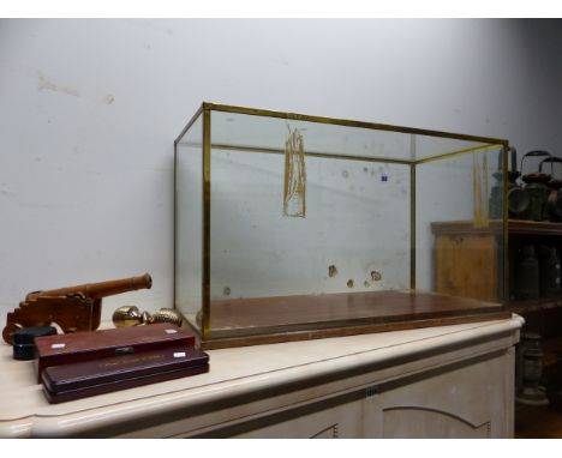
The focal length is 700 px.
Identify the larger of the glazed brass display case at (326, 226) and the mahogany case at (121, 372).
A) the mahogany case B) the glazed brass display case
B
In the real world, how long is the cannon barrel?
A) 0.28 m B) 0.47 m
A
